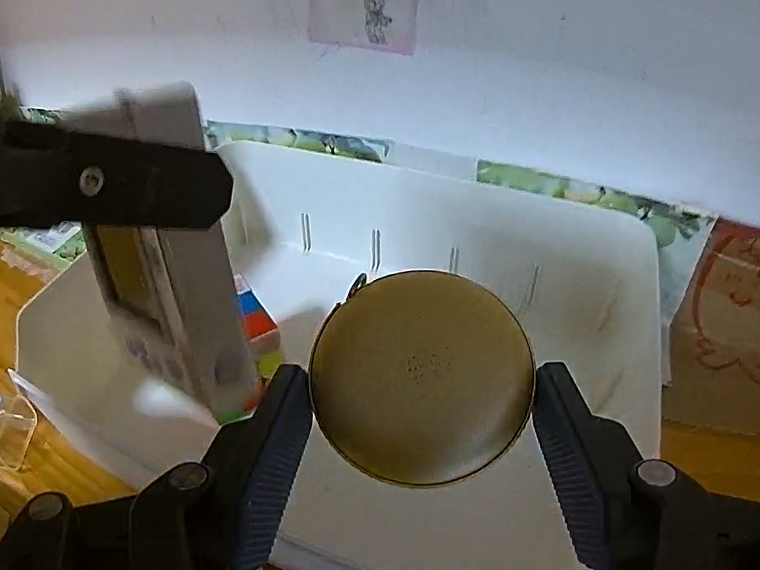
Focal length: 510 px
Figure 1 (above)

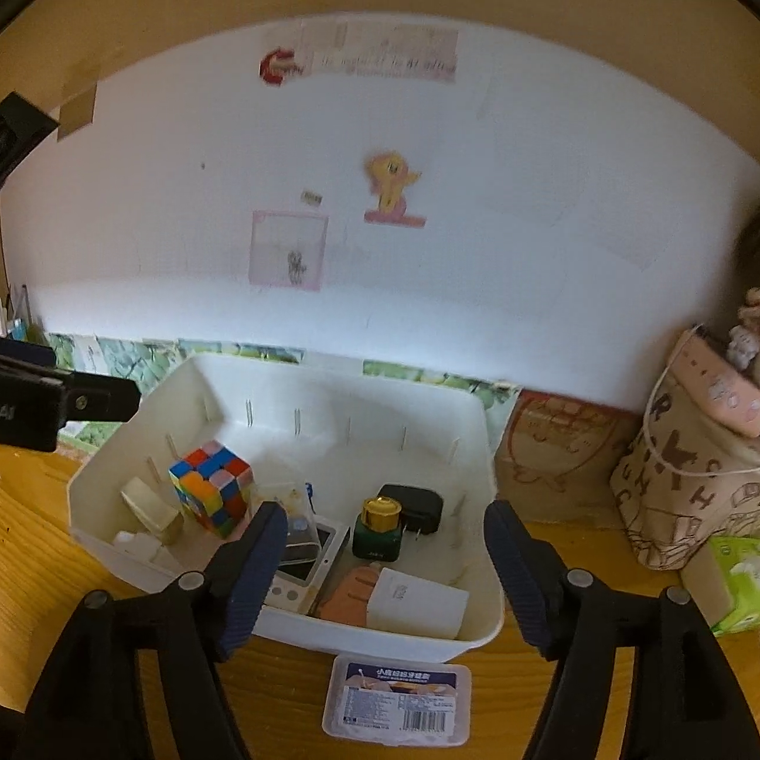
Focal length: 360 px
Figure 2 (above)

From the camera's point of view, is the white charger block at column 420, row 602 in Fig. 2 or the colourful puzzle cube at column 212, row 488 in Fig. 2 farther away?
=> The colourful puzzle cube.
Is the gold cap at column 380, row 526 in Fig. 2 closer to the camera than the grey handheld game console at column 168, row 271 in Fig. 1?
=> No.
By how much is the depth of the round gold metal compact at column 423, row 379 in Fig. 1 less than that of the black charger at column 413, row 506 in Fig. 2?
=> 192 millimeters.
